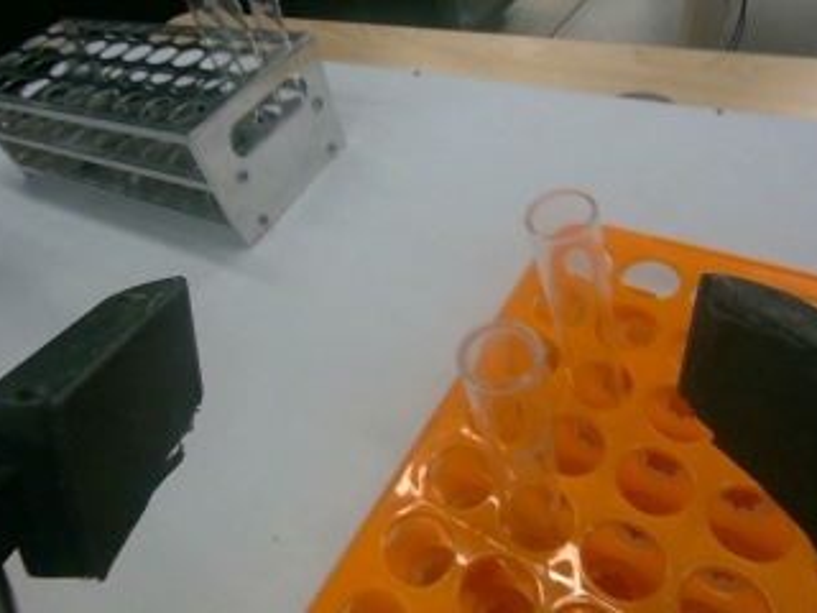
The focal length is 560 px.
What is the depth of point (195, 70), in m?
0.300
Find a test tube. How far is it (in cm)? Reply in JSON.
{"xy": [565, 210], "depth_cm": 11.8}
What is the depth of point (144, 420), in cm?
7.6
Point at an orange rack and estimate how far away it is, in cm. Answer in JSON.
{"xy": [685, 542], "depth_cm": 13.1}
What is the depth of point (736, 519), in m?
0.133
